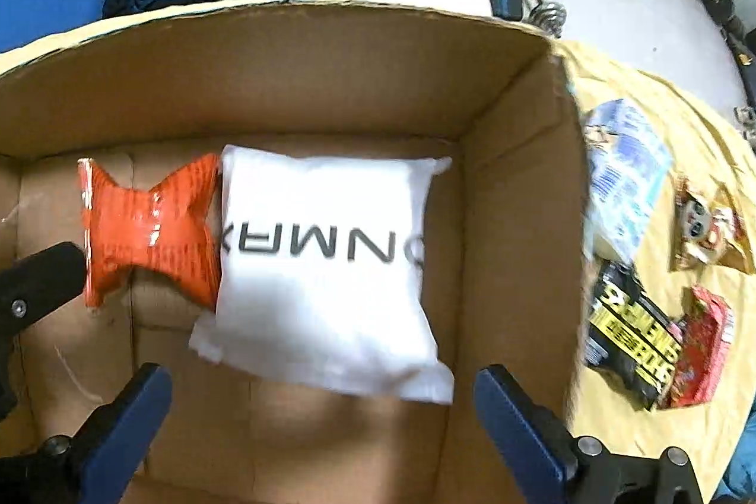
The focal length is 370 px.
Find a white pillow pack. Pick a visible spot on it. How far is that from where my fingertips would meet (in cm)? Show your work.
Where the fingertips would meet: pixel (326, 363), depth ≈ 12.9 cm
White pillow pack: pixel (330, 269), depth ≈ 14.0 cm
Forward = object depth - fingertip depth = 14.0 - 12.9 = 1.1 cm
Right of the fingertips ≈ 0.1 cm
Down from the fingertips ≈ -3.4 cm
Straight-line distance = √(forward² + right² + down²) = √(1.1² + 0.1² + (-3.4)²) = 3.6 cm
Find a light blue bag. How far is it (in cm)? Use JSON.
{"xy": [626, 174], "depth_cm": 16.0}
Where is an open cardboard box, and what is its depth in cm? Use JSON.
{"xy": [508, 192], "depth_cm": 13.5}
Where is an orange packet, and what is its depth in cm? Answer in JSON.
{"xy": [146, 227], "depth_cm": 16.4}
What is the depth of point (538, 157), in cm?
11.0
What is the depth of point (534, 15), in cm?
83.2
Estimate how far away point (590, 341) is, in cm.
19.4
